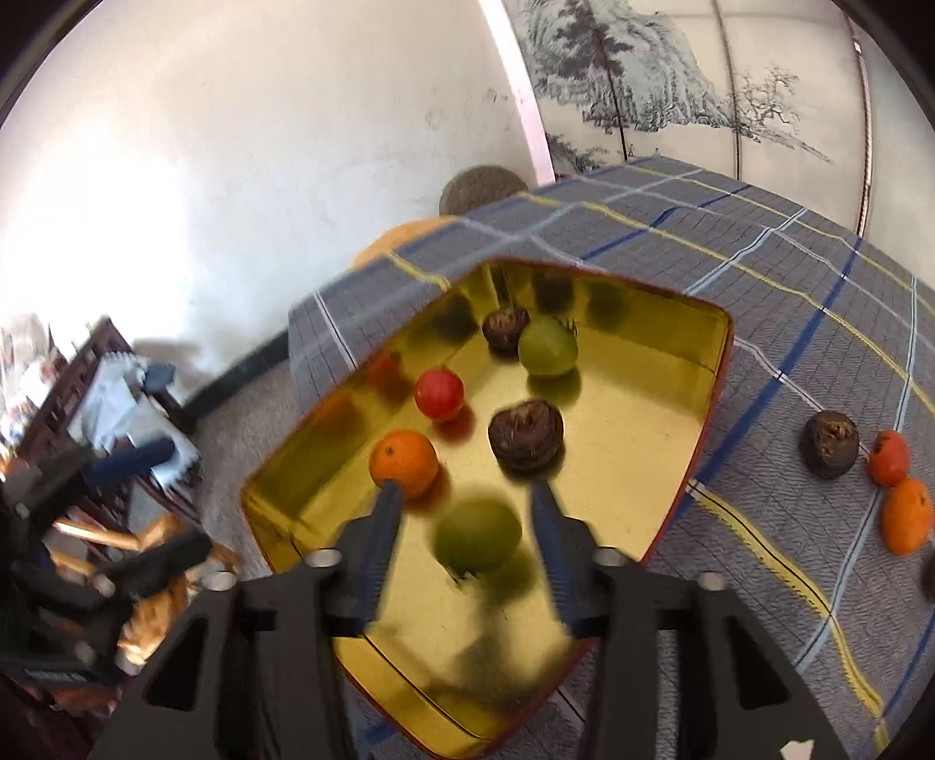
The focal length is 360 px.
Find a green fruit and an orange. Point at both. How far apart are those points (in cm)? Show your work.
Green fruit: pixel (547, 344), depth ≈ 20.3 cm
Orange: pixel (404, 458), depth ≈ 17.8 cm
Gap in the image plane ≈ 9.9 cm
Depth gap = 20.3 - 17.8 = 2.5 cm
Total distance = √(gap in the image plane² + depth gap²) = √(9.9² + 2.5²) = 10.2 cm
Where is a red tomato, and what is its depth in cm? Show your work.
Position in the image: (439, 389)
Edges: (419, 378), (460, 410)
Apparent size = √((460 - 419)² + (410 - 378)²) = 52 px
Physical size ≈ 3.0 cm
Distance from the camera = focal length × physical size / apparent size = 360 × 3.0 / 52 = 20.8 cm
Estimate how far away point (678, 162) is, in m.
0.470
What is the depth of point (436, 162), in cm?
137.0
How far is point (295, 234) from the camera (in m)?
1.324
